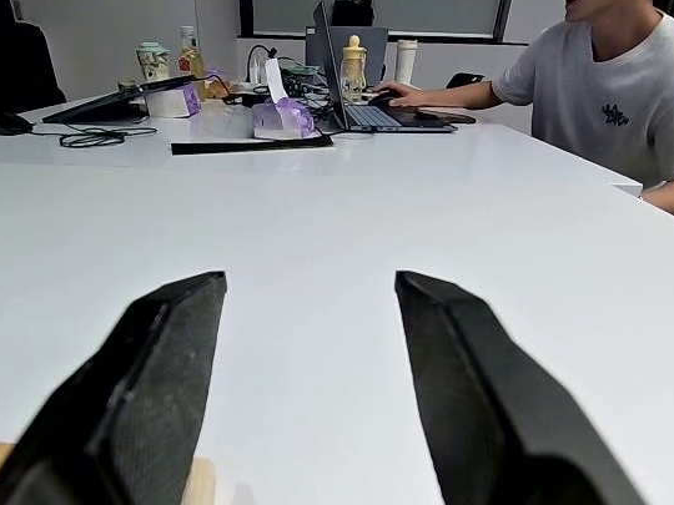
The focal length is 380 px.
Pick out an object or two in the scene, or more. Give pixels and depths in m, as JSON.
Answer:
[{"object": "desk", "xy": [346, 146], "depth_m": 0.661}, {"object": "purple tissue pack", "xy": [282, 120], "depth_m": 0.674}]

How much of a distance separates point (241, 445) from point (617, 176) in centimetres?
63.5

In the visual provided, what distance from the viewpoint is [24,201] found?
15.51 inches

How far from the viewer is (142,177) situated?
1.551ft

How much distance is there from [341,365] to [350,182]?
1.036 ft

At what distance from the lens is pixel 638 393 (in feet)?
0.661

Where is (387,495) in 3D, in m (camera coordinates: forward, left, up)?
(0.150, -0.020, -0.096)

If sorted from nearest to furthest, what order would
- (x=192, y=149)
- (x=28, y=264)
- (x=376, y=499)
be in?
(x=376, y=499)
(x=28, y=264)
(x=192, y=149)

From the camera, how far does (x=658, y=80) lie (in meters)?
0.734

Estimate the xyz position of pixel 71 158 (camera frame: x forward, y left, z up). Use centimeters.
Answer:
(53.3, 37.8, 13.3)

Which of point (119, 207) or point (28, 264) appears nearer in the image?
point (28, 264)

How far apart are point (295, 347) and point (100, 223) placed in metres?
0.253

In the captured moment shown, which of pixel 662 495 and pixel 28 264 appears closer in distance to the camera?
pixel 662 495

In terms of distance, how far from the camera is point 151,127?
0.734 metres

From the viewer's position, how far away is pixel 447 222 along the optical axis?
38.5cm

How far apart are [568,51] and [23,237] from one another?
1056mm

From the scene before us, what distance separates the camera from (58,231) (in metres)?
0.337

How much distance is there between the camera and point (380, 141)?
2.305ft
